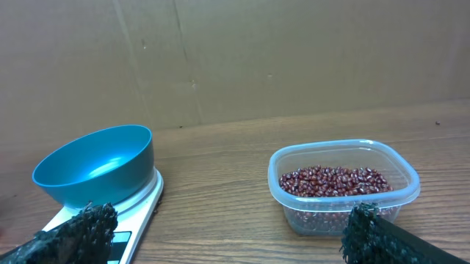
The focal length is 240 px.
closer to TCP (the beans at x=334, y=180/the scale at x=136, y=213):
the beans
L/R offset from the gripper to the bowl at x=96, y=165:
24.5 centimeters left
the bowl at x=96, y=165 along-axis offset from the fingertips:
28.6 centimeters
